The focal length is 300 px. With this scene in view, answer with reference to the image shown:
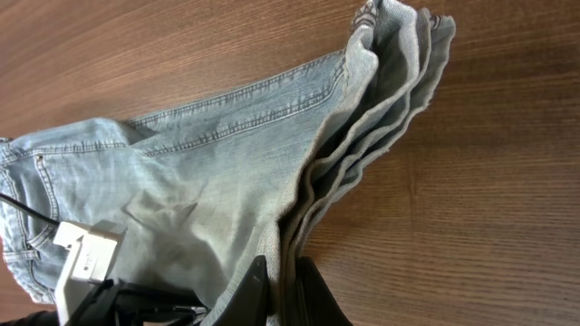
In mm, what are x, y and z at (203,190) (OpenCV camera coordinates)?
(-78, 27, 274)

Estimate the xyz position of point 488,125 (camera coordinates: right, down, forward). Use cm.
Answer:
(12.8, -2.3, 18.5)

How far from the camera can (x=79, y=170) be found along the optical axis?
343 millimetres

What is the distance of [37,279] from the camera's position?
0.36 meters

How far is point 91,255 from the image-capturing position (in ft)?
0.71

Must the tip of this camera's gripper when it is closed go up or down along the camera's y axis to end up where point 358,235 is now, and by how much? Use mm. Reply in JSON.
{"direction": "down", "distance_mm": 21}

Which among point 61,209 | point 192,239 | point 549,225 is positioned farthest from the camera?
point 61,209

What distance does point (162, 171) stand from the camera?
0.29 meters

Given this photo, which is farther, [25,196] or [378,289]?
[25,196]

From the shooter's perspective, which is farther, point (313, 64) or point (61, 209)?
point (61, 209)

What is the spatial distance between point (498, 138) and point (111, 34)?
39.8cm

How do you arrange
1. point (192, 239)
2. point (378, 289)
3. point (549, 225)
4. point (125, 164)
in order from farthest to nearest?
point (125, 164) → point (192, 239) → point (378, 289) → point (549, 225)

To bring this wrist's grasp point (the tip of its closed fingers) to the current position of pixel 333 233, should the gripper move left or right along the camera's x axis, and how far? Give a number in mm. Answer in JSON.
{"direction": "right", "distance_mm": 36}

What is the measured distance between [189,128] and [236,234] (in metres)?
0.11

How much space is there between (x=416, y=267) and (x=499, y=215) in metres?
0.06

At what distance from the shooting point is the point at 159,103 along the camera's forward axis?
1.019ft

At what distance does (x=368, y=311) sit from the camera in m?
0.22

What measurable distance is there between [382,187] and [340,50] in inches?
4.30

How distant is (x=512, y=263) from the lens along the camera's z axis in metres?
0.18

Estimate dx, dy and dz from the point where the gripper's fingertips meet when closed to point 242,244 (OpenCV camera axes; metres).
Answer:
(-0.038, 0.036, 0.154)

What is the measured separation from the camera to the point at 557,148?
0.561 feet

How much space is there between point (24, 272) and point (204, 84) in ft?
1.12

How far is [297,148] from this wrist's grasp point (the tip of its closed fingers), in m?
0.14

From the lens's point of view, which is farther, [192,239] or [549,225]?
[192,239]

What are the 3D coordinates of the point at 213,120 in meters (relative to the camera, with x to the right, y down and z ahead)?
(-0.068, -0.038, 0.269)

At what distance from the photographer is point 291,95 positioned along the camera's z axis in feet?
0.77

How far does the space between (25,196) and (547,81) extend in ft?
1.77
